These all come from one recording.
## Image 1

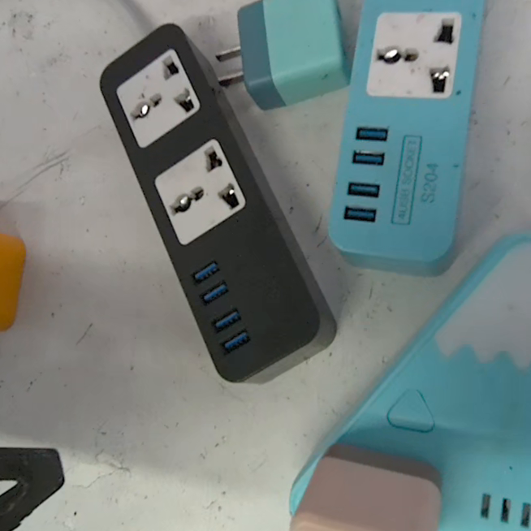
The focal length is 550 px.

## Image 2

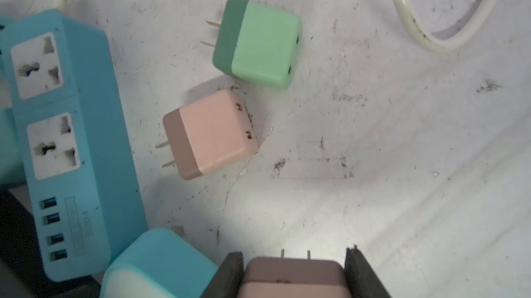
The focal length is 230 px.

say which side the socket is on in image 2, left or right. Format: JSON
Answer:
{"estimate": "left"}
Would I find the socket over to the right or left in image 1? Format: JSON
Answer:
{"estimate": "right"}
